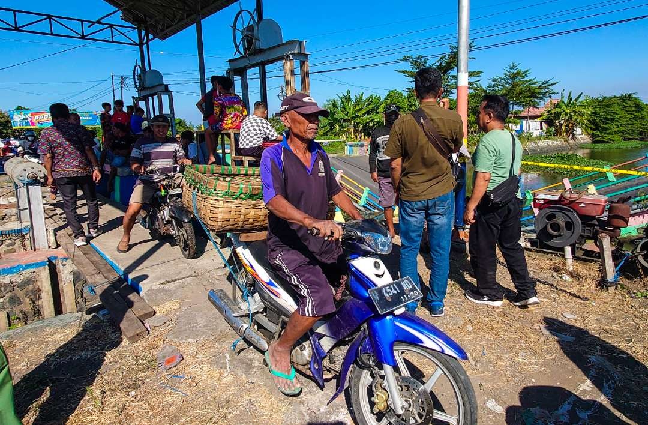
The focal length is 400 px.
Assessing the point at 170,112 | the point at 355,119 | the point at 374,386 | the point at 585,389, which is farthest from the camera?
the point at 355,119

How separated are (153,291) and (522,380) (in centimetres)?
355

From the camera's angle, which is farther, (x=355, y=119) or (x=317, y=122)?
(x=355, y=119)

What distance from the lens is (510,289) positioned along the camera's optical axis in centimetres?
421

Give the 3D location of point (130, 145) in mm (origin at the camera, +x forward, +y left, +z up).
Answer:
(8625, 4191, 1449)

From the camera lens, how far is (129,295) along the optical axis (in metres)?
4.25

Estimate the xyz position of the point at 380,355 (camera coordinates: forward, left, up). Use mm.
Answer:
(2064, -294, -739)

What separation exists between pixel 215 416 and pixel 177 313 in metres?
1.56

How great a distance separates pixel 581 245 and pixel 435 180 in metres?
2.89

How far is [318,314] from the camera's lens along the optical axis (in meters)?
2.30

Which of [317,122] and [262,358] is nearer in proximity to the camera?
[317,122]

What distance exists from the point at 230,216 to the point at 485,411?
2.28m

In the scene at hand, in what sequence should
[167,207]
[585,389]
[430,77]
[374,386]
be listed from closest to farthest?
[374,386] < [585,389] < [430,77] < [167,207]

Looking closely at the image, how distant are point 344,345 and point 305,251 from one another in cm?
65

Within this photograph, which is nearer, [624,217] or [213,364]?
[213,364]

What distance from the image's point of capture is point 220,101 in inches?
240

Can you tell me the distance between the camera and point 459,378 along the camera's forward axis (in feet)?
6.41

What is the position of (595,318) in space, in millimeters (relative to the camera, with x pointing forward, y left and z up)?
(3539, -2413, -941)

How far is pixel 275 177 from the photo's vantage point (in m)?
2.33

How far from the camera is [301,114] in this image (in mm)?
2352

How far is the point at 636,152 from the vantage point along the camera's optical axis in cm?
3441

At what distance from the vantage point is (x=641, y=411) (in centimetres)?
240

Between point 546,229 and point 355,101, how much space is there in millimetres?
27615
